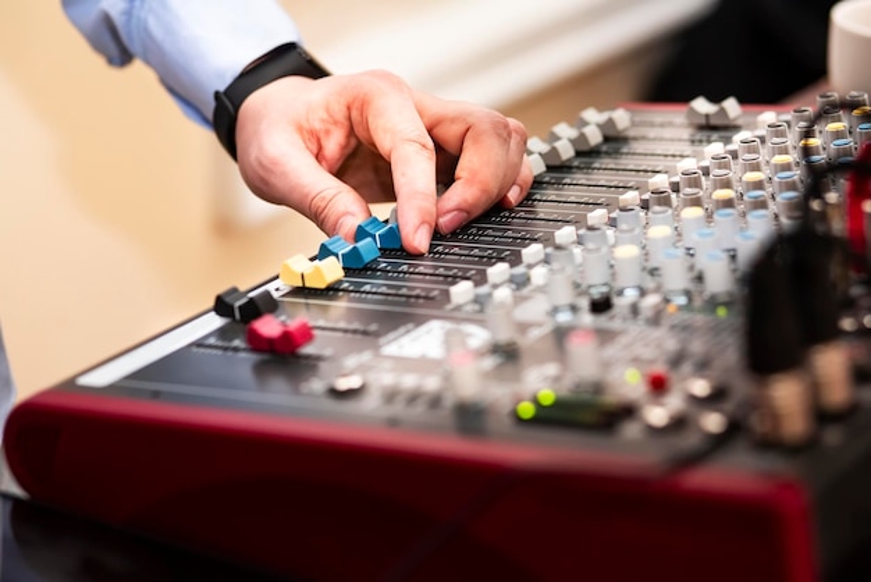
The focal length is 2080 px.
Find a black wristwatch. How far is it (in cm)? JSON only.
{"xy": [253, 82], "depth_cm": 90.9}
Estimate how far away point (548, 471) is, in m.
0.584
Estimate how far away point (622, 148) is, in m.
0.856
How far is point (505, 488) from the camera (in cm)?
59.1
